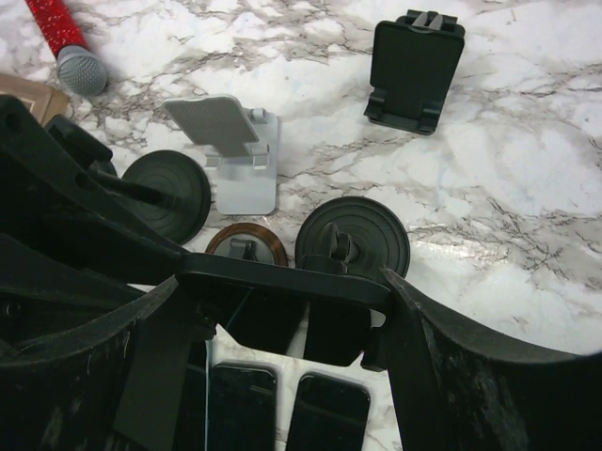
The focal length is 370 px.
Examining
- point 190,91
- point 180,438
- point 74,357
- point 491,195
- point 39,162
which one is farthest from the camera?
point 190,91

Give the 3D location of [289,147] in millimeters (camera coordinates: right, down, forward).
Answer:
(-15, -86, 396)

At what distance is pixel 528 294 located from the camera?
0.336 meters

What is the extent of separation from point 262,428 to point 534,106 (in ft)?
1.347

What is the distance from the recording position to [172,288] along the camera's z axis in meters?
0.120

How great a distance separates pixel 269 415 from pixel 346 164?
0.866 ft

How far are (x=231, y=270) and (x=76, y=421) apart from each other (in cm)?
5.2

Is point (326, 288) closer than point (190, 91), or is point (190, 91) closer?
point (326, 288)

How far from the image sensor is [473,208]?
0.352m

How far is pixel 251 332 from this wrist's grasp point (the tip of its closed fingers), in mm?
29

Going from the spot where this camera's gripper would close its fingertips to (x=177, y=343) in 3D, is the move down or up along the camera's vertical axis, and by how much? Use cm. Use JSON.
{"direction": "down", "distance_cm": 1.9}

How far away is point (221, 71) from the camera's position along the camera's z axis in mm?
422

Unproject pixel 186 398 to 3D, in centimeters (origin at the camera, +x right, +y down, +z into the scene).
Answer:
(-12.2, 17.9, 38.3)

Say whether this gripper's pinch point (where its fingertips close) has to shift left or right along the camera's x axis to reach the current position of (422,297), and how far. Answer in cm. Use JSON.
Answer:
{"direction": "right", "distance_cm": 4.1}

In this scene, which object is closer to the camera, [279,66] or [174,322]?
[174,322]

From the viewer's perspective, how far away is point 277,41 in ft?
1.348

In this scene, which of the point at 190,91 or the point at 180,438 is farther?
the point at 190,91

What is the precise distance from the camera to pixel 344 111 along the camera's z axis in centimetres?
38.7

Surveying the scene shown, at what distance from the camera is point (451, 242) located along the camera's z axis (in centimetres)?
35.4

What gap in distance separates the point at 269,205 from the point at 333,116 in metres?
0.115

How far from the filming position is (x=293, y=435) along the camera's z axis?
359mm

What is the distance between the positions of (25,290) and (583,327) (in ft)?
1.323

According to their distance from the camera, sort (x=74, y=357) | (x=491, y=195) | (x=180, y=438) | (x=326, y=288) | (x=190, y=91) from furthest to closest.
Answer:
(x=190, y=91) → (x=180, y=438) → (x=491, y=195) → (x=326, y=288) → (x=74, y=357)

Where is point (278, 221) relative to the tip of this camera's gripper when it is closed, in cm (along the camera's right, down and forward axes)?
(-2.0, -2.6, 24.2)

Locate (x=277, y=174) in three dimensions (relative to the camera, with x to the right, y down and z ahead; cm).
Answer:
(-2.8, -5.6, 39.0)

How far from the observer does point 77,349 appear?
0.074m

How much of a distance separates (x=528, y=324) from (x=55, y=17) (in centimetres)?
61.5
